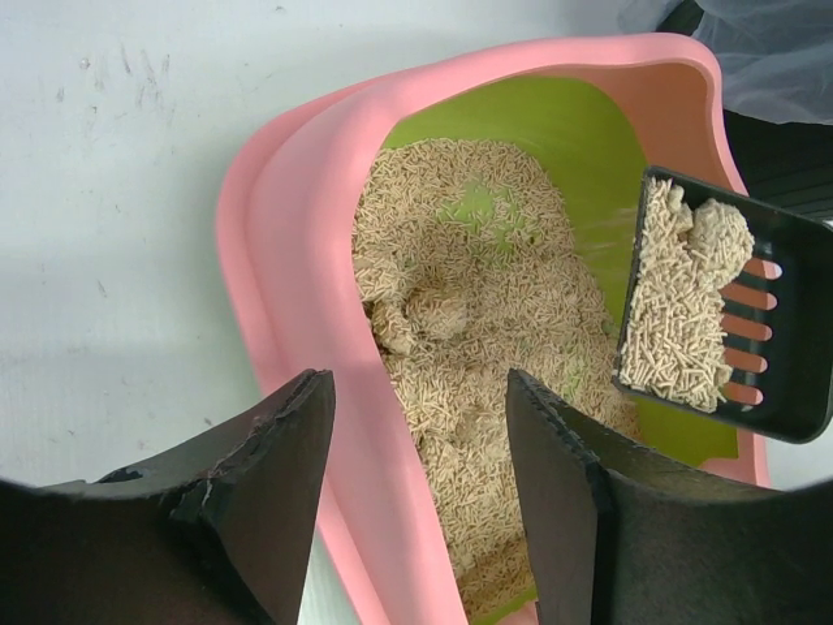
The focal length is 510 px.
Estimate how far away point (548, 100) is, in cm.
32.0
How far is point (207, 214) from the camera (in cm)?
29.2
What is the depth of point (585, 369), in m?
0.383
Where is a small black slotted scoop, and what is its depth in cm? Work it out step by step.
Location: (776, 324)
Edge pixels: (718, 419), (752, 199)
Apparent size = √((752 − 718)² + (419 − 199)²) = 223 px
Actual size ≈ 9.5 cm
Distance from the camera = focal length × actual size ÷ apparent size = 510 × 9.5 ÷ 223 = 21.7 cm
